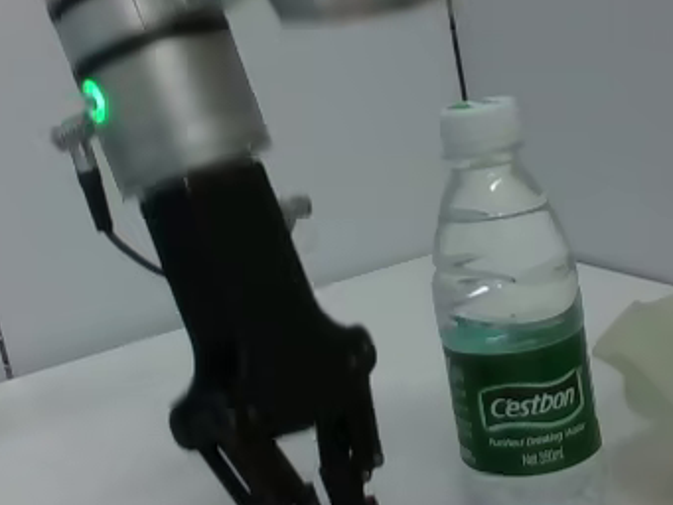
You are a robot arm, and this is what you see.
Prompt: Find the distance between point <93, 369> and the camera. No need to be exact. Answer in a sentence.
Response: The camera sees point <93, 369> at a depth of 85 cm.

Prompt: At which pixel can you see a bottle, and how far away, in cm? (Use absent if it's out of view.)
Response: <516, 332>, 47 cm

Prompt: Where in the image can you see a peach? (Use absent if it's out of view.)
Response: absent

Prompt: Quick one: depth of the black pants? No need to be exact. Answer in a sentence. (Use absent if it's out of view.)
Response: absent

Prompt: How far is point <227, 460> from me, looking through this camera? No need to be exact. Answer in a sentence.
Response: The depth of point <227, 460> is 41 cm.

